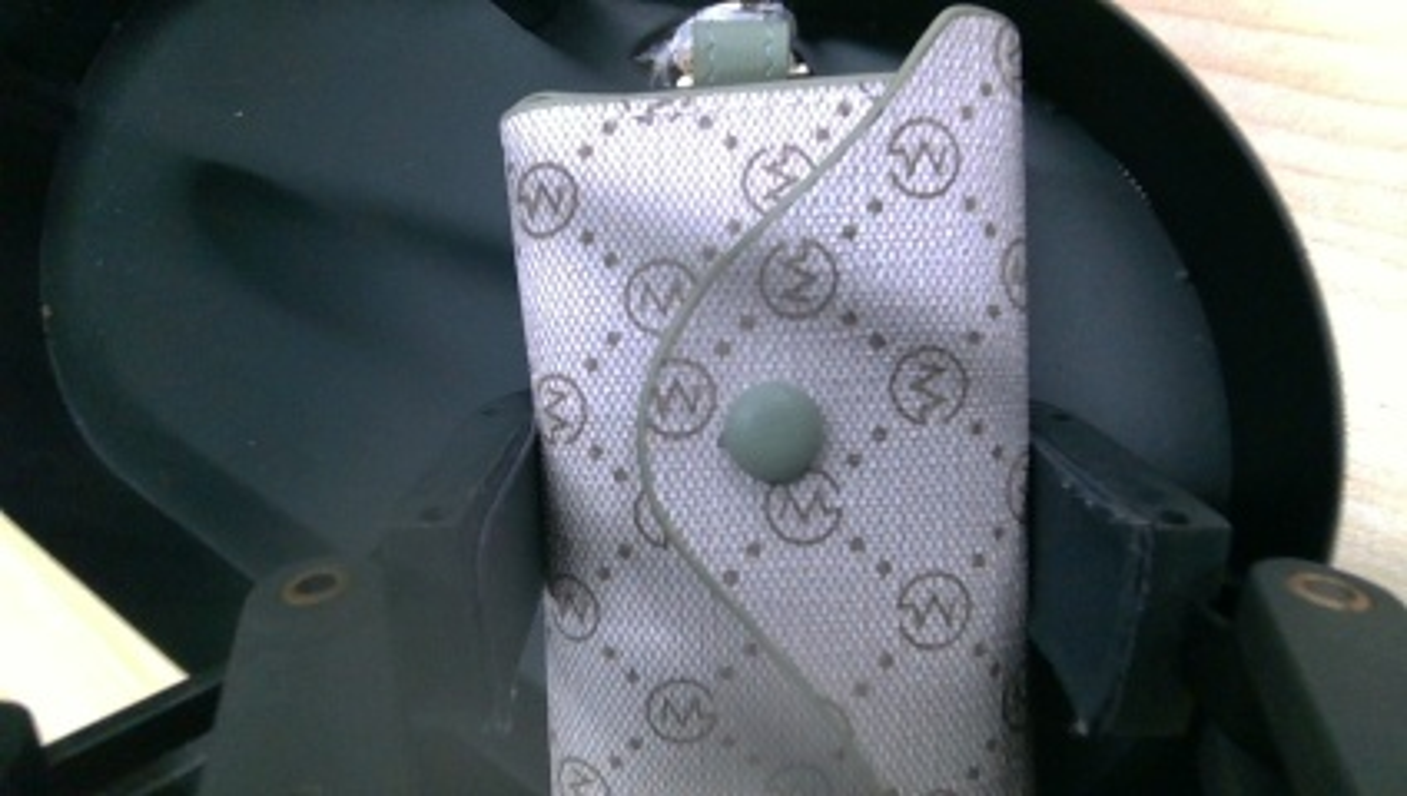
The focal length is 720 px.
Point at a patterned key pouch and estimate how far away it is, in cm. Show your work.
Location: (771, 412)
Endpoints: (539, 411), (1023, 400)
Size in the image = √((1023 - 539)² + (411 - 400)²) = 484 px
True size ≈ 5.4 cm
Depth = focal length · true size / size in the image = 720 · 5.4 / 484 = 8.0 cm
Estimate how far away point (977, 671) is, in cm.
8.0
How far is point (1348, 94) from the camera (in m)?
0.097
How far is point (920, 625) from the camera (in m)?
0.079
